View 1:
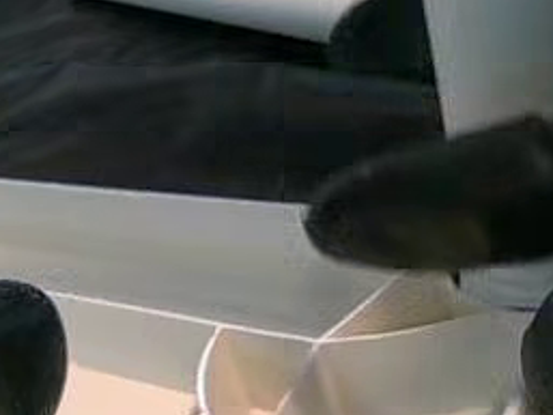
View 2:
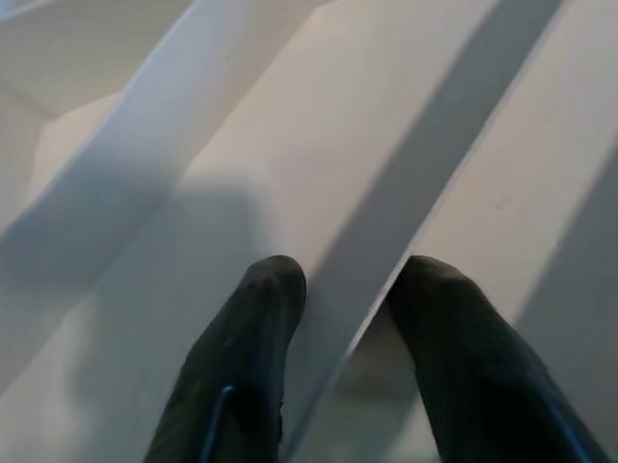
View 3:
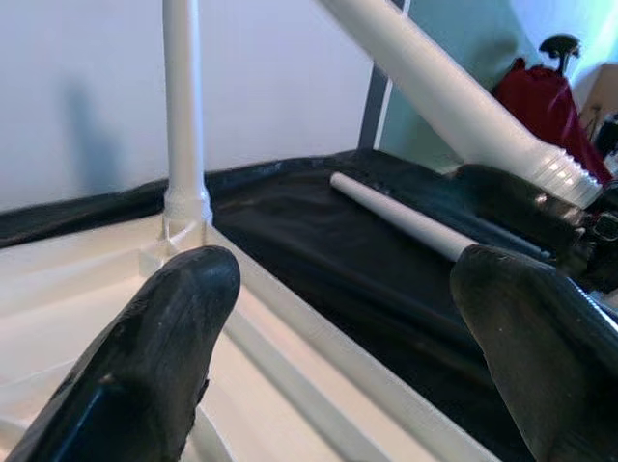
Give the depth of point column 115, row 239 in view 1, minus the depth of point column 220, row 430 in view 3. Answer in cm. 4.1
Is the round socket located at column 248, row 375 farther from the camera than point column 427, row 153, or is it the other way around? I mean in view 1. round socket located at column 248, row 375
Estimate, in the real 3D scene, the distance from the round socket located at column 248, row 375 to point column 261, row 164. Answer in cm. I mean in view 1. 12.7
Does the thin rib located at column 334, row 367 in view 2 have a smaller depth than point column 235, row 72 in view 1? Yes.
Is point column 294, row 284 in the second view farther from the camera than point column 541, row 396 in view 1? No.
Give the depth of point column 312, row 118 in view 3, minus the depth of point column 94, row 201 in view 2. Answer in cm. 68.4
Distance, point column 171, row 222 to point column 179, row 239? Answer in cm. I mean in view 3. 2.6
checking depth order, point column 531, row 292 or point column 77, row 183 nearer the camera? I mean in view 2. point column 531, row 292
